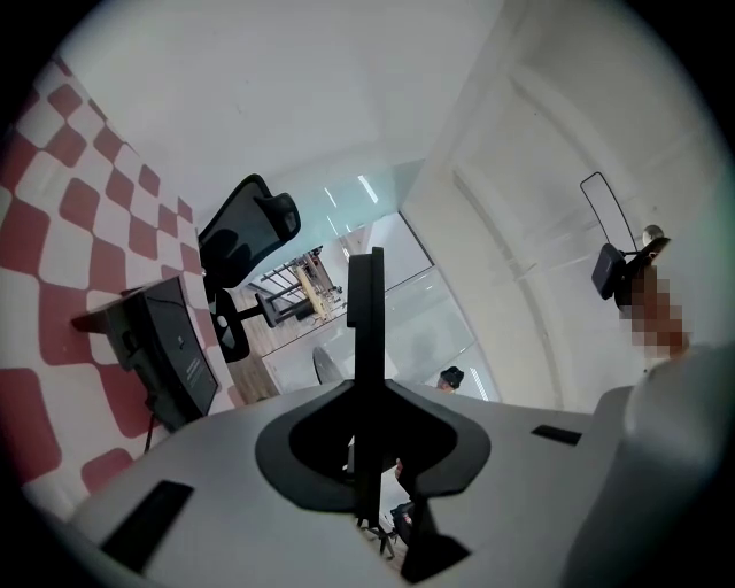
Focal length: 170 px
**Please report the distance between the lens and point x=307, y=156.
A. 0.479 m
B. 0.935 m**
B. 0.935 m

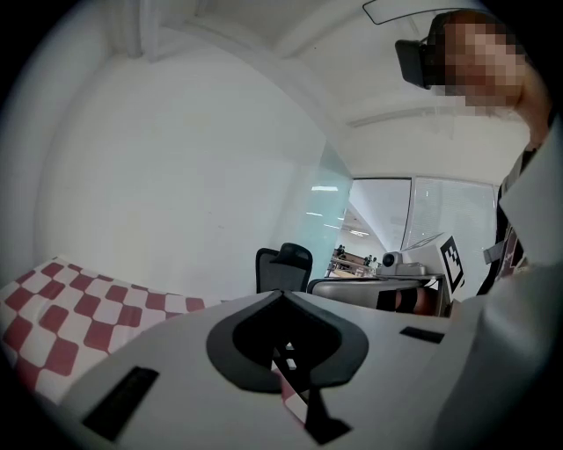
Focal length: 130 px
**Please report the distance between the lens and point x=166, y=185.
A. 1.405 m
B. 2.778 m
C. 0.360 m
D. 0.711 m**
D. 0.711 m

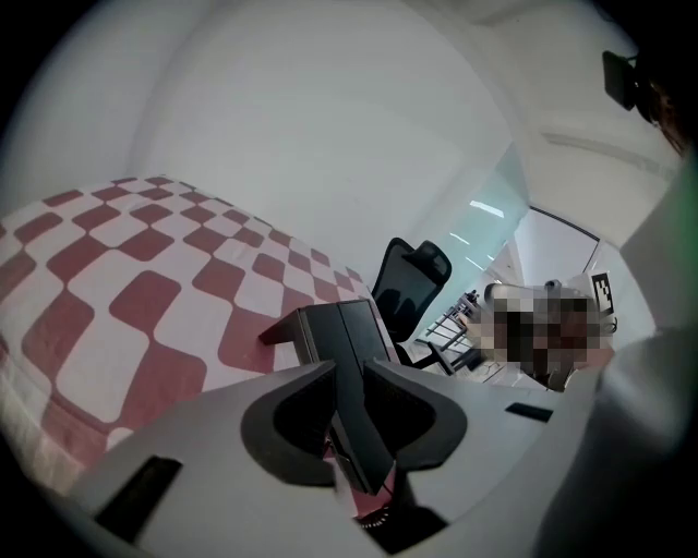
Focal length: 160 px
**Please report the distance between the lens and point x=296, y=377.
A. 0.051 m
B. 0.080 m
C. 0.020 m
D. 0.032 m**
B. 0.080 m

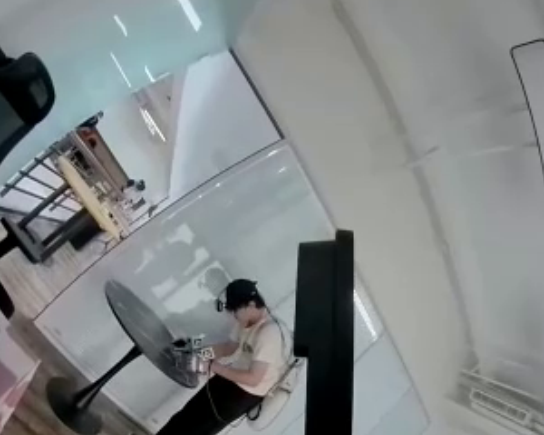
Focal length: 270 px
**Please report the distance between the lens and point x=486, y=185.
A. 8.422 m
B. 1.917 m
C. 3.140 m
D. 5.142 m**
B. 1.917 m

